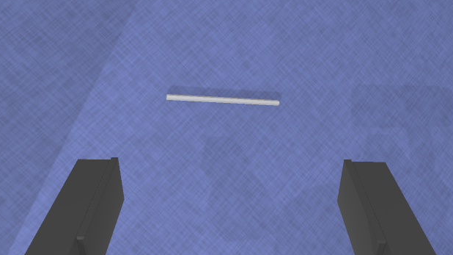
- Left or right of the gripper: the point at [141, 70]?
A) right B) left
- B
- By how much should the gripper move forward to bring its tips level with the driver bit?
A) 0.047 meters B) 0.010 meters C) 0.100 meters D) 0.022 meters
- C
- Sideways distance, fingertips to the driver bit?
- left: 0.005 meters
- What is the remaining forward travel for the fingers to reach the point at [72, 117]?
A) 0.036 meters B) 0.159 meters C) 0.075 meters
- C
- Tool tip moves 0.21 meters along its heading. Still short of the point at [141, 70] afterwards?
A) Yes B) No
- B
- To center the gripper on the point at [72, 117], go left or right?
A) right B) left
- B
